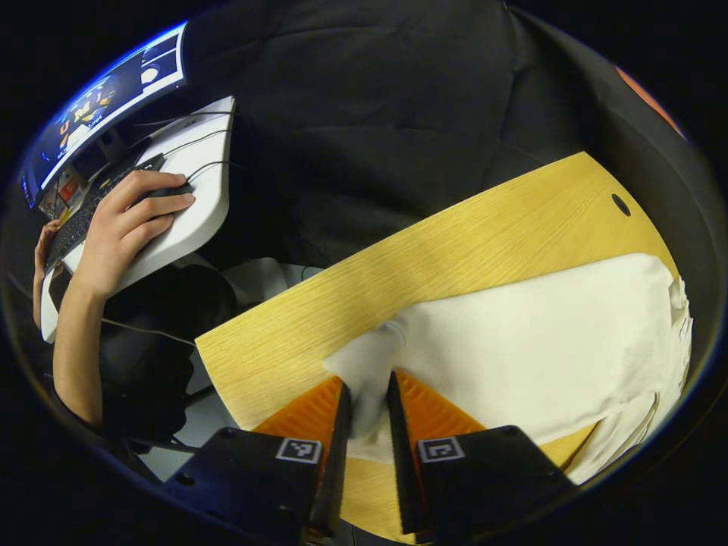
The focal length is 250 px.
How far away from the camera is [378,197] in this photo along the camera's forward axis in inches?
29.92

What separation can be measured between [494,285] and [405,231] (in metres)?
0.084

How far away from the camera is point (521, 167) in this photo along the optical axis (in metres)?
0.591

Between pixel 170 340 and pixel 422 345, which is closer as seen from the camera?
pixel 422 345

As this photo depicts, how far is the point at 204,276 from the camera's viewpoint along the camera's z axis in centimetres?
51.6

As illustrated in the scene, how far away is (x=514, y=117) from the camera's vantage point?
43.8cm

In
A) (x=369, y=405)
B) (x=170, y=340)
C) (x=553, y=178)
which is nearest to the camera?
(x=369, y=405)

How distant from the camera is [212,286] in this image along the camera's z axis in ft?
1.722

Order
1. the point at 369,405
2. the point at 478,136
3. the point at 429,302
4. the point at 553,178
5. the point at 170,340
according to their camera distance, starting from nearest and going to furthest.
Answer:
1. the point at 369,405
2. the point at 429,302
3. the point at 553,178
4. the point at 170,340
5. the point at 478,136

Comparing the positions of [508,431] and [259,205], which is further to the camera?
[259,205]

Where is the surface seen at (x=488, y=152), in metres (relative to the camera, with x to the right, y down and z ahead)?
(0.368, -0.413, 0.574)

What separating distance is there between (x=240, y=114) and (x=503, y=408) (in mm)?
803

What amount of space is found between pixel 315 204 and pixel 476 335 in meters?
0.754

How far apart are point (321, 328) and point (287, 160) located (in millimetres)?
658

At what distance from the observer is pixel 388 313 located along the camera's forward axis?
6.21 inches

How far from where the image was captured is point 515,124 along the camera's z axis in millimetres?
459

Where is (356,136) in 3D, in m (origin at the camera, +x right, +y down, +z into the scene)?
(-0.025, -0.417, 0.556)

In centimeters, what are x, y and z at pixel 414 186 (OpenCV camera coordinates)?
(15.8, -31.1, 71.5)

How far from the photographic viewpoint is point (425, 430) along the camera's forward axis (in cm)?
7.7

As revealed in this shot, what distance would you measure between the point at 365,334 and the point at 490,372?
0.092 metres

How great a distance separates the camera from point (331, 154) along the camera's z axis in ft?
2.001

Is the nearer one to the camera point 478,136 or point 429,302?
point 429,302

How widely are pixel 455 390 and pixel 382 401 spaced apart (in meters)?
0.050
